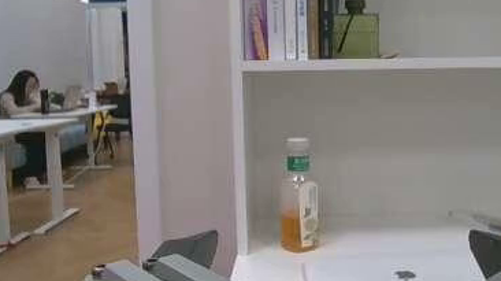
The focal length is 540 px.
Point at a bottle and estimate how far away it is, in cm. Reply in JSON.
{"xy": [297, 188], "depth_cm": 95.0}
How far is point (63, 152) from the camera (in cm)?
596.1
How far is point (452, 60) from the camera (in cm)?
94.5
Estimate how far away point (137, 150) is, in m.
1.171
